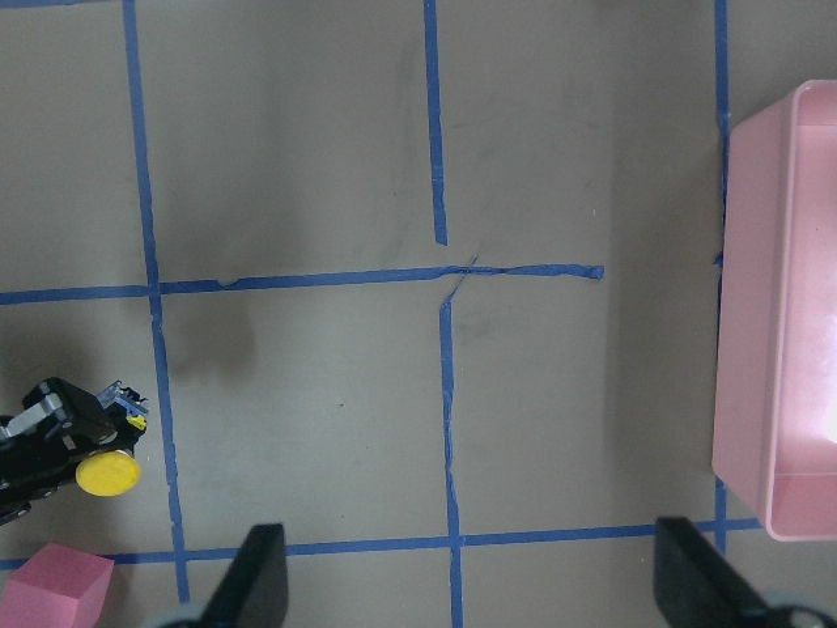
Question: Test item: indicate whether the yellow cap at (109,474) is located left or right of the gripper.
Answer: left

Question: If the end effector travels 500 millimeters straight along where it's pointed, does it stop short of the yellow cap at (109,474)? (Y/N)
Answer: N

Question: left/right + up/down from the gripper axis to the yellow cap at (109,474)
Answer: 217 millimeters to the left, then 69 millimeters down

